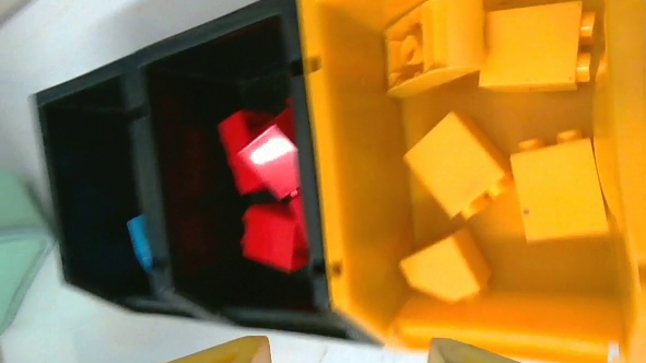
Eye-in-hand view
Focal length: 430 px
Does the right half of the photo contain more or less of the plain yellow lego @ (456, 161) than the left half? more
When laying out callouts, which side of the red lego @ (273, 242), left or right, is nearer the gripper? right
Starting from the centre of the picture, which direction leads toward the plain yellow lego @ (456, 161), left or right? right
If the image were displayed upside down on a monitor, which of the red lego @ (273, 242) or the plain yellow lego @ (456, 161) would a viewer see further up the screen? the red lego
